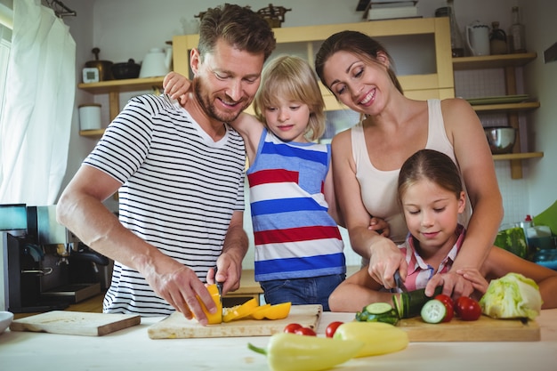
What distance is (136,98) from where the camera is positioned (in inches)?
63.4

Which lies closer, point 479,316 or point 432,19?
point 479,316

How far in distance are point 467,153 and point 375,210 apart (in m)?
0.31

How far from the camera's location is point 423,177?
5.12 ft

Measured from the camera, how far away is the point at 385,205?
174cm

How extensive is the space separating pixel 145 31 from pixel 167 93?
8.42ft

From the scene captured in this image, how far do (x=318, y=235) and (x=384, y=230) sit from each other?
203mm

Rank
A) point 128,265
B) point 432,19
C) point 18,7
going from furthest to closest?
point 432,19 → point 18,7 → point 128,265

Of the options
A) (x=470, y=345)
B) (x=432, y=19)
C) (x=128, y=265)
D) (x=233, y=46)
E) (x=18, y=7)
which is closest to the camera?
(x=470, y=345)

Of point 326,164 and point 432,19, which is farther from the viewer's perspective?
point 432,19

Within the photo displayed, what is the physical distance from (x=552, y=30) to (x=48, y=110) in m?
2.83

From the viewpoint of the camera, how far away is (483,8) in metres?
3.92

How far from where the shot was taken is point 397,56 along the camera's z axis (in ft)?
11.7

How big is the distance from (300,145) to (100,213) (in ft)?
2.50

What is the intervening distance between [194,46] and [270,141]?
193cm

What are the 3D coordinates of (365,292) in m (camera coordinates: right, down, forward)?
(0.22, 0.27, 1.49)

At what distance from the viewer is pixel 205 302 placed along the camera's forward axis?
3.90 feet

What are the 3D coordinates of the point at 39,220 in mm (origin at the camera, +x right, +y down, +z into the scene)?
(-1096, 159, 2680)

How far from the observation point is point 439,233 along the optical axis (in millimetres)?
1569

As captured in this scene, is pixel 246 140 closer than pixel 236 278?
No

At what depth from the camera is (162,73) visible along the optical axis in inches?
148

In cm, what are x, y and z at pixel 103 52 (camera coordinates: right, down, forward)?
(-123, -93, 410)

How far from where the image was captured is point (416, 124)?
1755 millimetres
